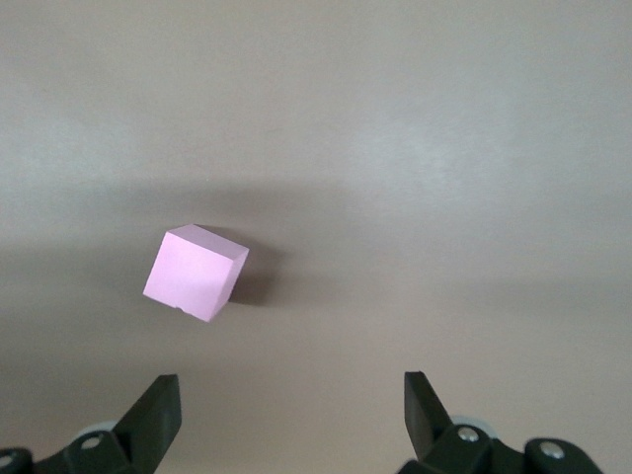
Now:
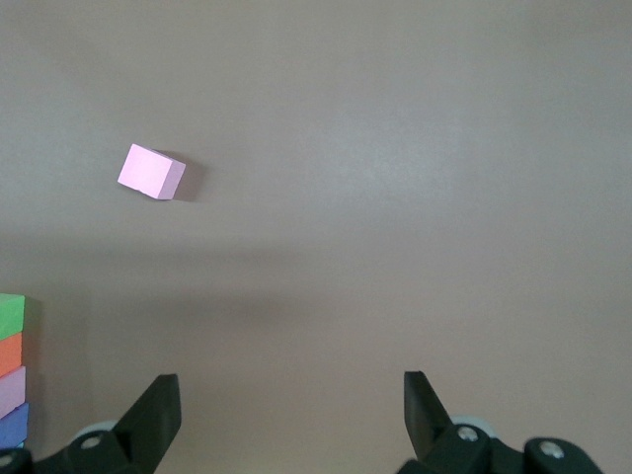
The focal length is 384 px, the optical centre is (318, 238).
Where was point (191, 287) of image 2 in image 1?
[256, 425]
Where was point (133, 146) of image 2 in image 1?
[168, 236]
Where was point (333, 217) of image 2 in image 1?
[478, 330]
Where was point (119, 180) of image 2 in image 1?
[146, 292]
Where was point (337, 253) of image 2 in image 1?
[481, 382]
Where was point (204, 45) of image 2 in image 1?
[279, 59]
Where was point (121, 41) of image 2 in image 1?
[146, 56]
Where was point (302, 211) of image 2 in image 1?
[430, 321]
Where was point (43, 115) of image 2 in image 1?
[33, 173]
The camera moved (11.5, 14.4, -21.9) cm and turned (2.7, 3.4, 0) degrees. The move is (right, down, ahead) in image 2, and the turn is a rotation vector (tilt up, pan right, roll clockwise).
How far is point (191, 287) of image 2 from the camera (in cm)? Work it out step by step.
Same point in image 1: (256, 425)
Lens distortion: small
Without the rotation = (256, 425) rotated by (-2.7, -3.4, 0) degrees = (231, 450)
Disparity in y = 450 − 287 = 163 px
Pixels from centre = 450 − 238 = 212 px
Depth = (focal length × move down − pixels from centre × move ahead) / disparity = (384 × 14.4 − 212 × (-21.9)) / 163 = (5529.6 − (-4642.8)) / 163 = 10172.4 / 163 = 62.4 cm
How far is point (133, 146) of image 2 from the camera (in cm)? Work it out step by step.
Same point in image 1: (168, 236)
Lens distortion: small
Without the rotation = (168, 236) rotated by (-2.7, -3.4, 0) degrees = (141, 254)
Disparity in y = 254 − 146 = 108 px
Pixels from centre = 254 − 238 = 16 px
Depth = (focal length × move down − pixels from centre × move ahead) / disparity = (384 × 14.4 − 16 × (-21.9)) / 108 = (5529.6 − (-350.4)) / 108 = 5880 / 108 = 54.4 cm
